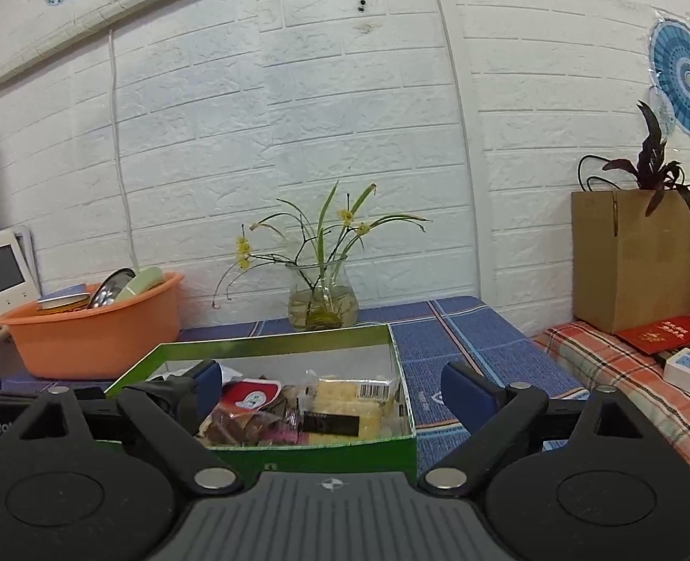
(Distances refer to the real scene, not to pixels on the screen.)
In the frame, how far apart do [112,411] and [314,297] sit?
1.700ft

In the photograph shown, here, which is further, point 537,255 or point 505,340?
point 537,255

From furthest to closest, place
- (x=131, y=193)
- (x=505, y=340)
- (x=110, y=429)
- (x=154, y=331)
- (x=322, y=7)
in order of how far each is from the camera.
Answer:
(x=131, y=193)
(x=322, y=7)
(x=154, y=331)
(x=505, y=340)
(x=110, y=429)

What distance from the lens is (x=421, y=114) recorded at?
64.8 centimetres

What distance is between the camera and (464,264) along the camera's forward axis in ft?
2.319

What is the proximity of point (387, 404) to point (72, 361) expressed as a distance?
0.479 m

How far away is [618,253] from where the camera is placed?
0.545m

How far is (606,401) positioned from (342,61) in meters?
0.694

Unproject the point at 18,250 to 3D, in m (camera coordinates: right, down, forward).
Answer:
(-0.741, -0.062, 0.668)

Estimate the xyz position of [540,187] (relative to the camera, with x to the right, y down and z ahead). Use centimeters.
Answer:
(37.3, -17.3, 67.1)

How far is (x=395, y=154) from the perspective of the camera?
0.664m

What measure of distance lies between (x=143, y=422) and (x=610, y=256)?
708mm

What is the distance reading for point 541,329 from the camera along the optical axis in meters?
0.733

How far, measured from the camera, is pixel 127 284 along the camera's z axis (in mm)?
499

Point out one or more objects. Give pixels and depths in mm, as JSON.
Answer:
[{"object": "cardboard box", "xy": [632, 262], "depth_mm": 546}, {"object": "cracker pack", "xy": [348, 403], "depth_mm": 293}]

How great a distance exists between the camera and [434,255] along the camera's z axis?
0.704m

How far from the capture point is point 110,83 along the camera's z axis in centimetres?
62.5

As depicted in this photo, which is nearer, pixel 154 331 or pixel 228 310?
pixel 154 331
